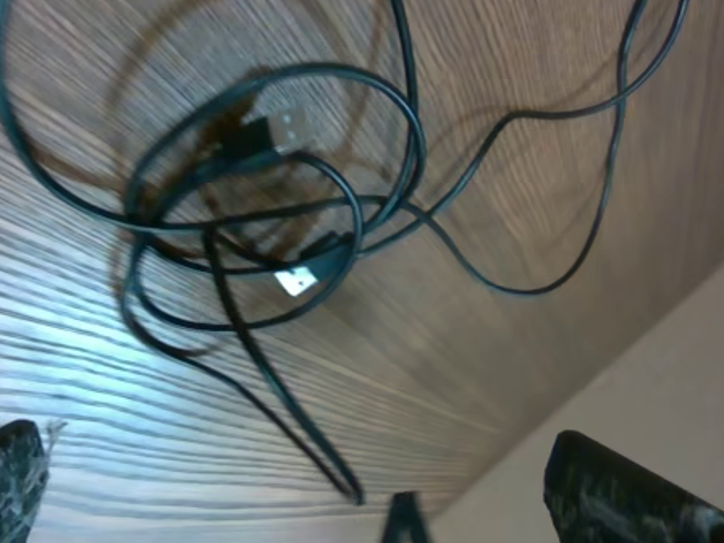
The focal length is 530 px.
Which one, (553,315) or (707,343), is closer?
(553,315)

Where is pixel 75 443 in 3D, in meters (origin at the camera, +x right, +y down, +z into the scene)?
(-0.122, 0.074, 0.211)

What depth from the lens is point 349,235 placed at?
0.684 feet

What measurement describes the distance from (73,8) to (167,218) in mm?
69

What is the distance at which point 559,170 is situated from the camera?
296 millimetres

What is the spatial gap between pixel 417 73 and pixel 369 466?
31.9 cm

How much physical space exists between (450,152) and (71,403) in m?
0.188

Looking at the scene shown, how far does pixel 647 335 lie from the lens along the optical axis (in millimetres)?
622

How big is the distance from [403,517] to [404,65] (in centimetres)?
21.0

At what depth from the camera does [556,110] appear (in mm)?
261

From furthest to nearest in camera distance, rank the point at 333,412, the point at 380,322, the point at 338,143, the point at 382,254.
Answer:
1. the point at 333,412
2. the point at 380,322
3. the point at 382,254
4. the point at 338,143

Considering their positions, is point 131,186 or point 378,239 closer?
point 131,186

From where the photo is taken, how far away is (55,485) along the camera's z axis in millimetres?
220

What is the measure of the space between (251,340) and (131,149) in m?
0.109

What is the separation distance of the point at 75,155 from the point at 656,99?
0.989ft

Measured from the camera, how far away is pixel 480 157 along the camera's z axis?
24.7 centimetres

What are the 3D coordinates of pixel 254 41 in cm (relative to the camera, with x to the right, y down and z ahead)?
(-3.2, -6.8, 15.0)

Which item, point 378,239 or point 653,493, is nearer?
point 653,493

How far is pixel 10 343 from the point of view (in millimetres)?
163

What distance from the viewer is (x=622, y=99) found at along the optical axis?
28.5cm

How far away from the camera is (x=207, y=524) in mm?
325

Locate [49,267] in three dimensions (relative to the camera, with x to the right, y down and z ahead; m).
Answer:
(-0.099, -0.001, 0.155)

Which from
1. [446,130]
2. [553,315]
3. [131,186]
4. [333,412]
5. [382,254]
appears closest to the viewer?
[131,186]
